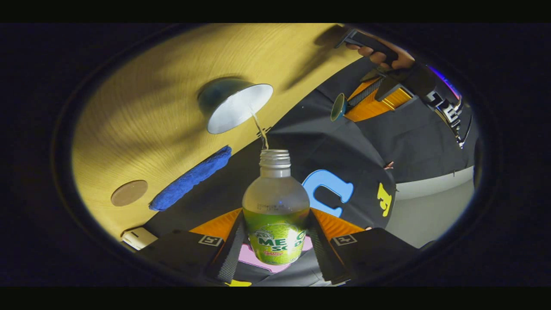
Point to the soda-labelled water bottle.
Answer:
(275, 215)

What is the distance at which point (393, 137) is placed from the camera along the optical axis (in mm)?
488

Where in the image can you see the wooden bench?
(141,107)

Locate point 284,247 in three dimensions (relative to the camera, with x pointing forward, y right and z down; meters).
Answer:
(0.109, 0.008, 0.100)

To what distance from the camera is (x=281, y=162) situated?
0.118 metres

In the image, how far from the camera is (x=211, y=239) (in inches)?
2.79

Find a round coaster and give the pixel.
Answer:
[129,193]

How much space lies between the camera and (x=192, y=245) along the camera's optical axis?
0.193 ft

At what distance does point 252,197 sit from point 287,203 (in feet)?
0.101

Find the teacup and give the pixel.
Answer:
(234, 105)

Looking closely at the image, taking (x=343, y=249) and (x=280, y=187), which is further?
(x=280, y=187)

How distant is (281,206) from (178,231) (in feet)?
0.288

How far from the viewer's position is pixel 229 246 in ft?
0.237

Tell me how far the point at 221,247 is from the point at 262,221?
4.7 cm

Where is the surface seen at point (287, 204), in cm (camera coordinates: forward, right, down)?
(10.9, 0.9, 4.4)

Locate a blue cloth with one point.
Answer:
(191,177)

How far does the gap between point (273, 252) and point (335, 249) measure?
0.076 metres

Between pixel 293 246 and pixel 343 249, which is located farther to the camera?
pixel 293 246

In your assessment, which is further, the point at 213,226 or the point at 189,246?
the point at 213,226

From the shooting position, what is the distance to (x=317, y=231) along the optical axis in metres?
0.094

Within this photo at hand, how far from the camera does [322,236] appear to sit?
86 millimetres

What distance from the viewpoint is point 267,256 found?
0.111 meters
